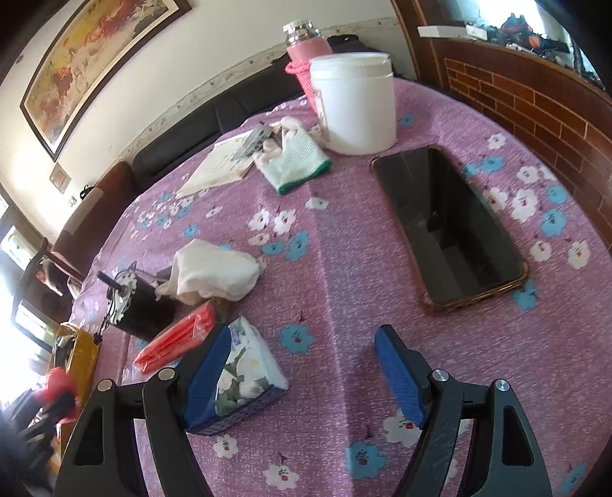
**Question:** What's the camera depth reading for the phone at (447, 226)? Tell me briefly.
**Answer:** Roughly 5.3 inches from the viewpoint.

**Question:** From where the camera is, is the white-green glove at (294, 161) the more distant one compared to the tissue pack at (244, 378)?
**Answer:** Yes

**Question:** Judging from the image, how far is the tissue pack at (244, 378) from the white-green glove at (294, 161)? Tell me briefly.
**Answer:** The distance is about 8.0 inches.

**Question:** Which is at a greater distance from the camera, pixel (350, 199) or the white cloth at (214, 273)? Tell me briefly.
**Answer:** pixel (350, 199)

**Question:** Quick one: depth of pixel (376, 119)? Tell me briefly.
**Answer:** About 7.4 inches.

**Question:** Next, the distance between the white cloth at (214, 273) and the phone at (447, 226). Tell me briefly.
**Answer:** The distance is about 6.6 inches.

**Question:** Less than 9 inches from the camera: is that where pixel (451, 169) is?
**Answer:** Yes

